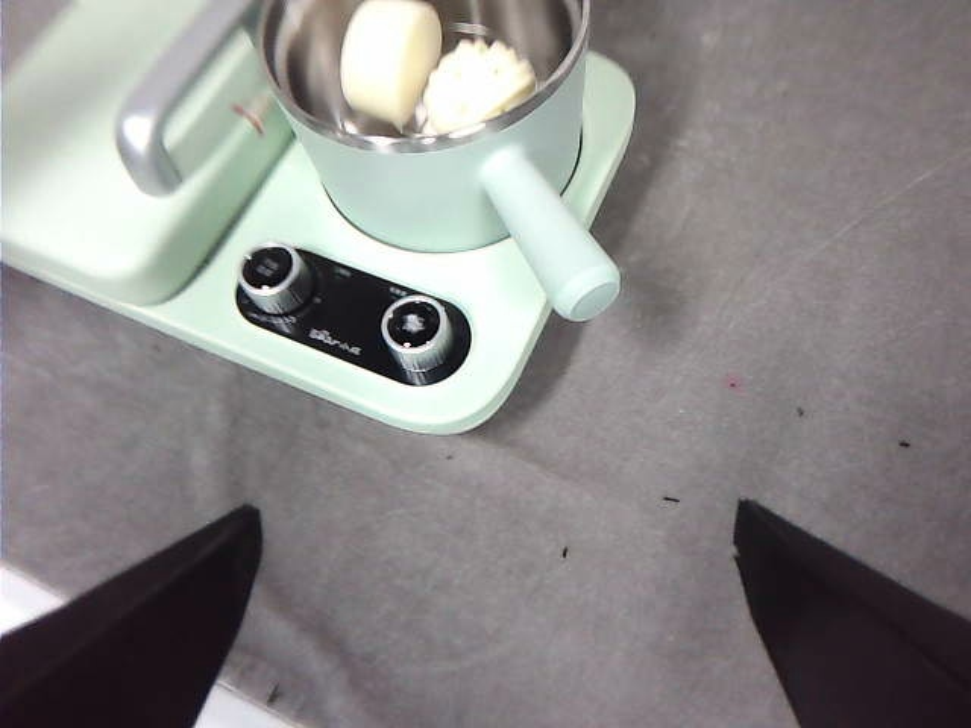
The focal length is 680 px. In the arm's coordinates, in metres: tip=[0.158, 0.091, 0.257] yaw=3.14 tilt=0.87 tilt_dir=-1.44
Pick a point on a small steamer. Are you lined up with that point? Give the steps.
Small steamer: pixel (439, 196)
Going straight down, the gripper lands at: (566, 652)
Error right in the picture ~ -0.048 m
Error up in the picture ~ 0.192 m
Picture right, in the arm's axes = (cos(yaw), sin(yaw)) = (cos(3.14), sin(3.14)) = (-1.000, 0.002)
Picture up, in the arm's axes = (-sin(yaw), cos(yaw)) = (-0.002, -1.000)
Move = error right * picture right + error up * picture up = -0.048 * (-1.000, 0.002) + 0.192 * (-0.002, -1.000) = (0.048, -0.192) m
New position = tip + move = (0.158, 0.091) + (0.048, -0.192) = (0.206, -0.101) m
Length of the move = sqrt(0.048**2 + (-0.192)**2) = 0.198 m
Lined up (within 0.02 m)? 0.198 >= 0.02, so no
